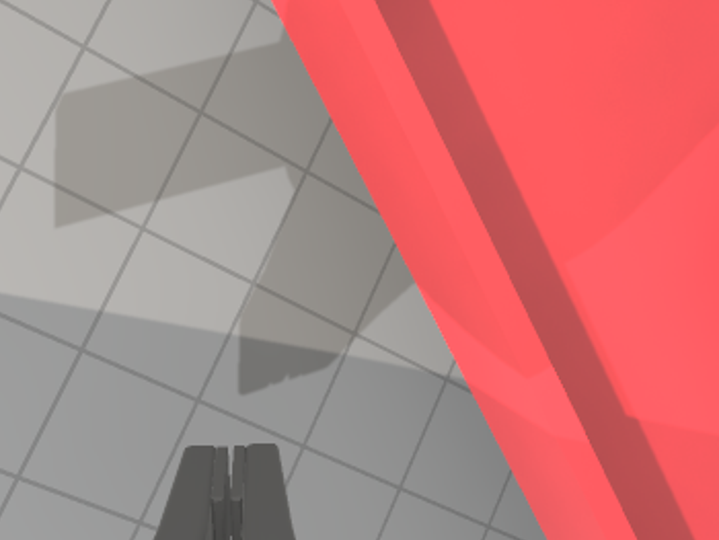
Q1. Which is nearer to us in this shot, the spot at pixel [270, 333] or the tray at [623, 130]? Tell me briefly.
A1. The closer one is the spot at pixel [270, 333].

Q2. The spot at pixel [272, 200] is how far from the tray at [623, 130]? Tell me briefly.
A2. They're about 9.7 cm apart.

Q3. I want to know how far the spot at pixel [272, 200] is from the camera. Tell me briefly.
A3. Roughly 19.2 cm from the viewpoint.

